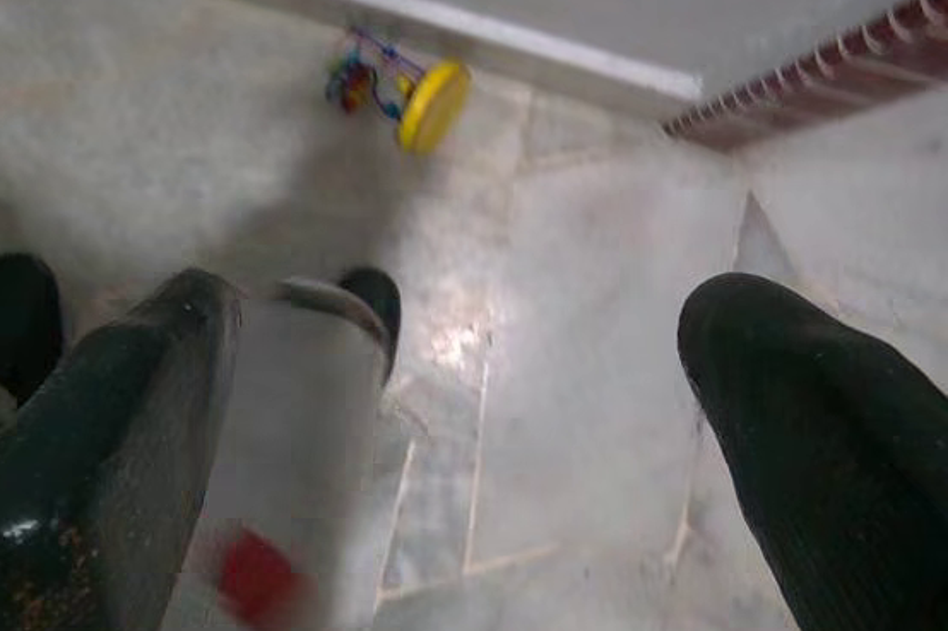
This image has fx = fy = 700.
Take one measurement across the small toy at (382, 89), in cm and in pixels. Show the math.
Actual size ≈ 12.3 cm
Edge pixels: (330, 71), (458, 115)
Size in the image = √((458 - 330)² + (115 - 71)²) = 135 px
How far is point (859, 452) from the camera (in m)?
0.064
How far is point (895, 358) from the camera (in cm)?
7.1
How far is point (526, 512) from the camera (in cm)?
64.0
